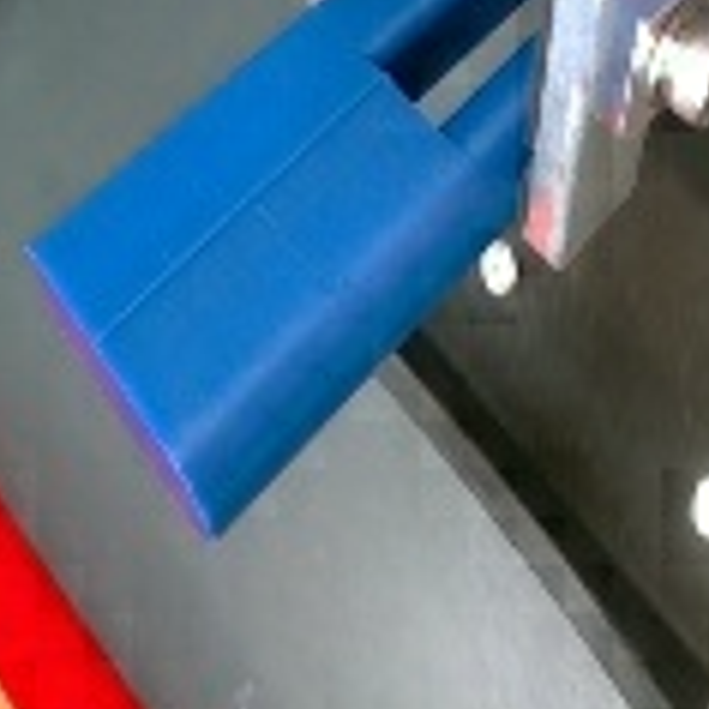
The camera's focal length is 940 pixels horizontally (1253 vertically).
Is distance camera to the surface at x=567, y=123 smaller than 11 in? Yes
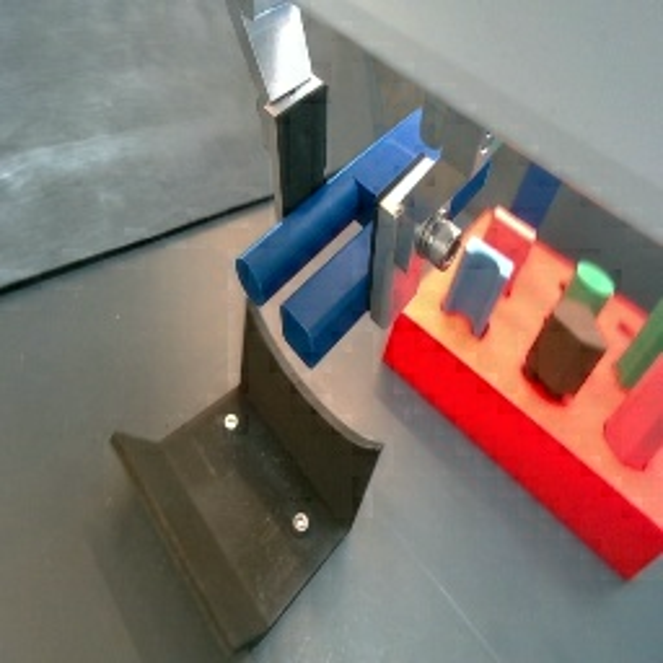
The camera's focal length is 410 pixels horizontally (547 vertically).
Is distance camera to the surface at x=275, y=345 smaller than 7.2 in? No
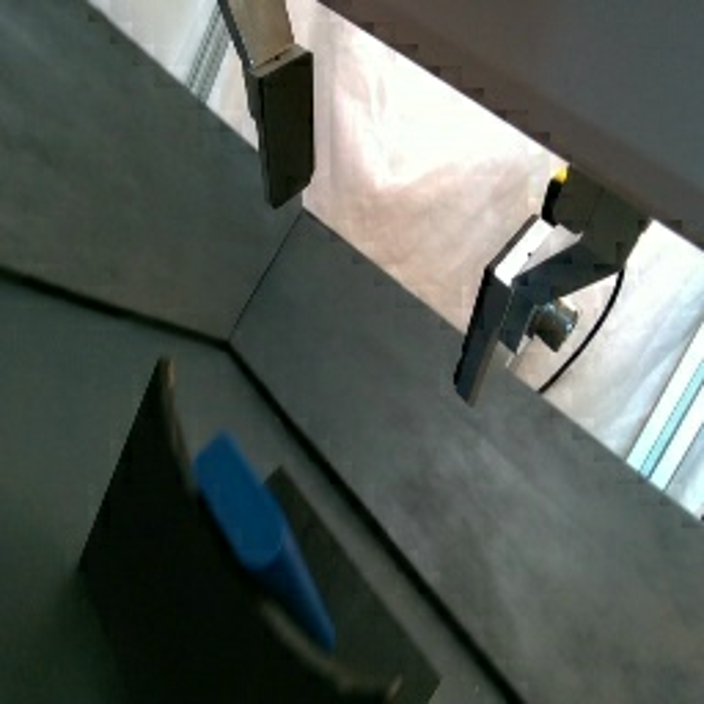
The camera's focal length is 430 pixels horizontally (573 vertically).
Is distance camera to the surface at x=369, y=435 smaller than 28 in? Yes
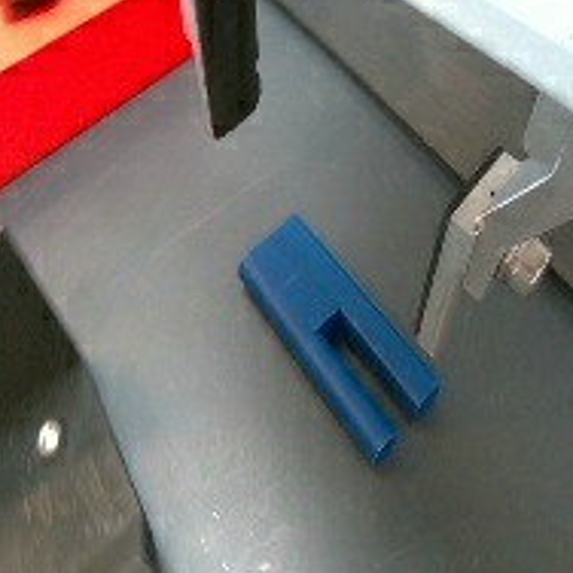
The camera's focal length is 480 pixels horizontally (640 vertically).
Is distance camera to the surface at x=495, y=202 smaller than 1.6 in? No
